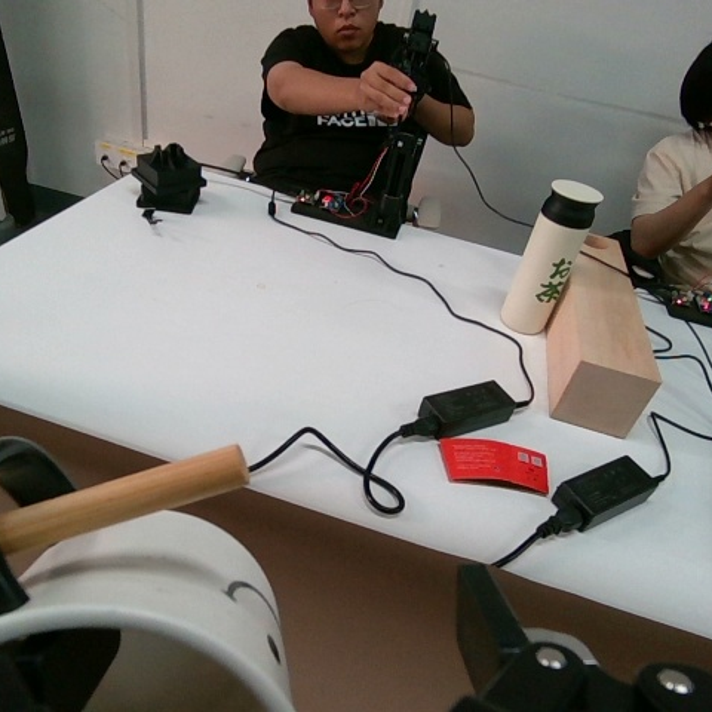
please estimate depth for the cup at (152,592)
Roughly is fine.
approx. 5 inches
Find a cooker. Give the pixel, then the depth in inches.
not in this picture
